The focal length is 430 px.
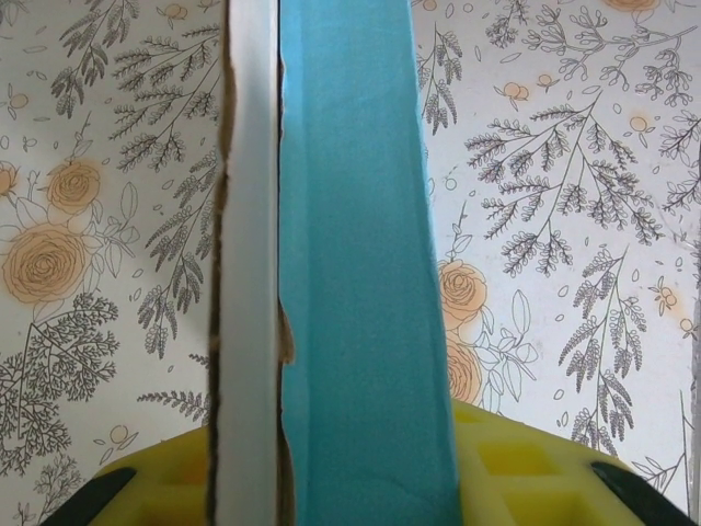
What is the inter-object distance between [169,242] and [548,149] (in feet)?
0.66

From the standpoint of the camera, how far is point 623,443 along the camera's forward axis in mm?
183

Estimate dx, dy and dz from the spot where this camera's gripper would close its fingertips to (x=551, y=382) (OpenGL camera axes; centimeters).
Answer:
(8.7, -1.9, -9.6)

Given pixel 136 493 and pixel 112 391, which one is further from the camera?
pixel 112 391

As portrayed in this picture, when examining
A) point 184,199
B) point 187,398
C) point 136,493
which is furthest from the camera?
point 184,199

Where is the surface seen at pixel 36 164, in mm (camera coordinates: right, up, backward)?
(-166, 52, -221)

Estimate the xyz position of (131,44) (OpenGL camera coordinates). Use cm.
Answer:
(-12.8, 12.6, -24.3)

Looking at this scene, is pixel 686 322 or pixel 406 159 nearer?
pixel 406 159

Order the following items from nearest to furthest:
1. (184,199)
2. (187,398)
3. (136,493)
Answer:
(136,493) < (187,398) < (184,199)

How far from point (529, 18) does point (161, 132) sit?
0.22m

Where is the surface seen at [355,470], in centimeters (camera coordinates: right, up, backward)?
(0.0, -2.9, -6.0)

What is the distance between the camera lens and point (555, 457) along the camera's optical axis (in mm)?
65

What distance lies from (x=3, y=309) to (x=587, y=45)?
0.34 metres

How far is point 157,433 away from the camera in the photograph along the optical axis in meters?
0.18

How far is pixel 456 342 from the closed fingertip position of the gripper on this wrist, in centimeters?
11.1

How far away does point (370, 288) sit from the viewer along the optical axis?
0.217ft

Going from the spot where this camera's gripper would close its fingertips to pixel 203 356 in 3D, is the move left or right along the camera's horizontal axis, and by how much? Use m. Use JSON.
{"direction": "left", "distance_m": 0.070}

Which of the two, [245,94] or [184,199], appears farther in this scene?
[184,199]

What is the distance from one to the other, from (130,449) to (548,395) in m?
0.18

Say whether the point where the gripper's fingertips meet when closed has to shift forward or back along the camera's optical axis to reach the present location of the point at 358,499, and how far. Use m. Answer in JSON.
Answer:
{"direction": "back", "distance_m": 0.035}

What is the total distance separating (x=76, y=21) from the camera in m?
0.25

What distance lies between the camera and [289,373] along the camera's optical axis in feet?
0.20

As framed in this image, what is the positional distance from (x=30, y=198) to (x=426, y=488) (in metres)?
0.24

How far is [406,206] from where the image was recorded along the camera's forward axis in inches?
2.75

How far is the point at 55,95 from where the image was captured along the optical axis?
23.3 centimetres

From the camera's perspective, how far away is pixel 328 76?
7.6 cm

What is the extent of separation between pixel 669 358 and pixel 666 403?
0.066 feet
